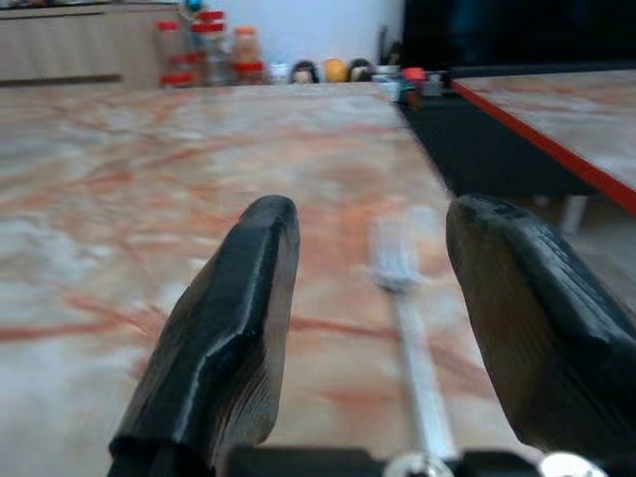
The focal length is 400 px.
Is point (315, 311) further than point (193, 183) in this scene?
No

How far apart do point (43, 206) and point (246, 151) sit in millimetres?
228

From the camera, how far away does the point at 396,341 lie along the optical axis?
0.193 m

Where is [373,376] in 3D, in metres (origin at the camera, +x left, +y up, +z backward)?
(-0.027, -0.063, -0.175)

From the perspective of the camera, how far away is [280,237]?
0.243 ft

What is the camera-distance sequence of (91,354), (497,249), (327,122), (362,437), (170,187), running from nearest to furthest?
(497,249), (362,437), (91,354), (170,187), (327,122)

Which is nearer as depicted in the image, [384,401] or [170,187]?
[384,401]

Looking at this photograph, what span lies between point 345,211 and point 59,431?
24.0 cm

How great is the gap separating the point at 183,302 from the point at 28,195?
1.474ft

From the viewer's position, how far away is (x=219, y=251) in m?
0.071

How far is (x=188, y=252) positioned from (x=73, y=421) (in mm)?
139

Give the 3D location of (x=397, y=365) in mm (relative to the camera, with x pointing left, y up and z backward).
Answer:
(-38, -60, -179)

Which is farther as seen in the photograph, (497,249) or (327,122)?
(327,122)

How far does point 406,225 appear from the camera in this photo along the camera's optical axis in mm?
304

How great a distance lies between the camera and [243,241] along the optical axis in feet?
0.232

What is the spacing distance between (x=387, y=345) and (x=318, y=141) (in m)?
0.375

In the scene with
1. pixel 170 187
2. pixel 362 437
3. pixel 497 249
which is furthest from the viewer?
pixel 170 187

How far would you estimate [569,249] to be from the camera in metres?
0.066

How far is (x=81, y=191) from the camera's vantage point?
41.8cm

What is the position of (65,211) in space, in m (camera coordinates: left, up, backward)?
(0.232, 0.021, -0.372)

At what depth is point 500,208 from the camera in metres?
0.081

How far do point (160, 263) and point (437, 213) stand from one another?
0.214m

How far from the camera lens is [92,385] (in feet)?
0.597
